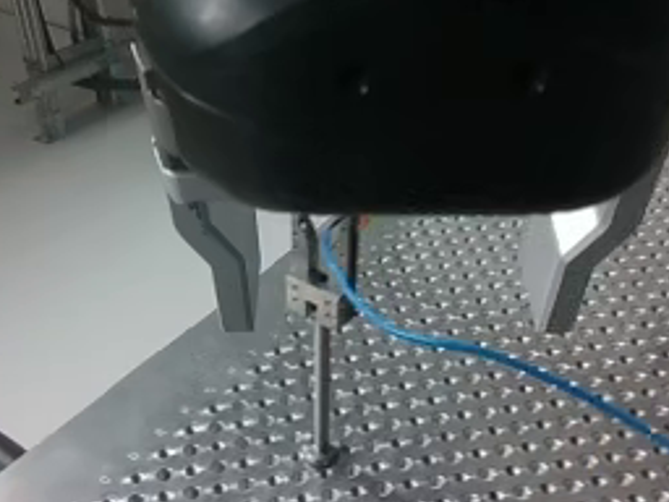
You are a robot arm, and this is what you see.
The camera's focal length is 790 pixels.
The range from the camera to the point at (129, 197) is 1.943 m.
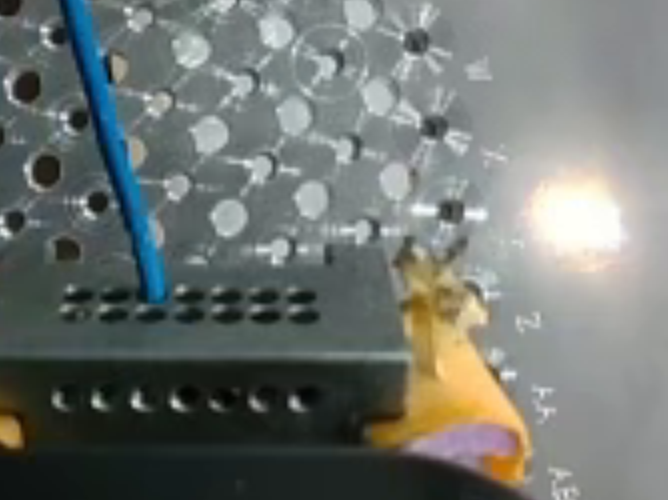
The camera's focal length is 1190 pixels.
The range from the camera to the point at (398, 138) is 0.281 m.
